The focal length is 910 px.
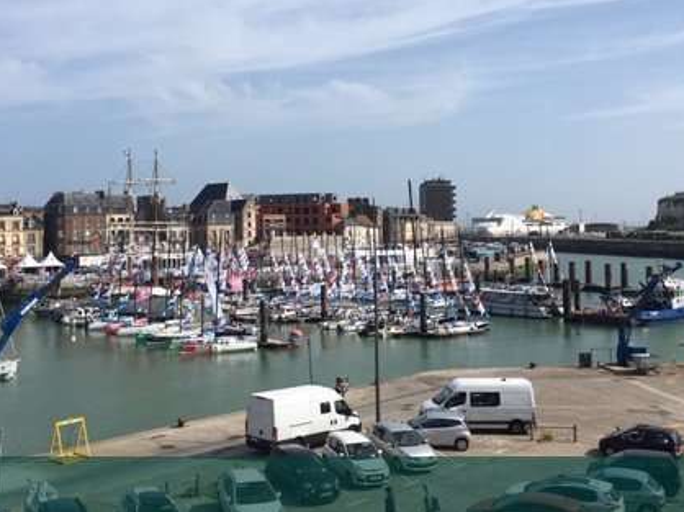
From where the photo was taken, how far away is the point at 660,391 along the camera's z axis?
19.9 m

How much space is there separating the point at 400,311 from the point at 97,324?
51.3ft

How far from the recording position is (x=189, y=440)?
16067 millimetres

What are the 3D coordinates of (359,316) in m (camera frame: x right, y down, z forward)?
(0.85, 3.03, 46.24)

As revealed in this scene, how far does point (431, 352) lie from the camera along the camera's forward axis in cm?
3892

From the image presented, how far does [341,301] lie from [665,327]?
17.2 metres

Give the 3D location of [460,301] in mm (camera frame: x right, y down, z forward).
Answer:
(6478, 2493, 50486)

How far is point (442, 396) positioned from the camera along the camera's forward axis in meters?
16.4

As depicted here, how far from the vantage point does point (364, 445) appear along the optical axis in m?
13.2

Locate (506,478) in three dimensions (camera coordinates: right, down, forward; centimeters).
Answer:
(226, 306, 1287)

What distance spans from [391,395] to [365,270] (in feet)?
136

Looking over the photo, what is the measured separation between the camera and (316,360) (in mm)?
35994

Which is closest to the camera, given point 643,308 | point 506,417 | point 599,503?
point 599,503

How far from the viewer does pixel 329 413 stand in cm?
1521

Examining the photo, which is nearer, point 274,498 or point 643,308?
point 274,498

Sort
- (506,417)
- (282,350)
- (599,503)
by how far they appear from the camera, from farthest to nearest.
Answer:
(282,350) > (506,417) > (599,503)

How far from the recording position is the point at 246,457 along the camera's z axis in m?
14.6

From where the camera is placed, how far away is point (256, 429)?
1490 centimetres

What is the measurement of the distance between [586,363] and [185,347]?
19.3 meters

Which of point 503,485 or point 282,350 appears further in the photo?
point 282,350

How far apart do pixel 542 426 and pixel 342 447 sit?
15.9 ft

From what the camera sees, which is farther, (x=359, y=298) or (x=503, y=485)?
(x=359, y=298)

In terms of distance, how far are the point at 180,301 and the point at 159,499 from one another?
35670 mm
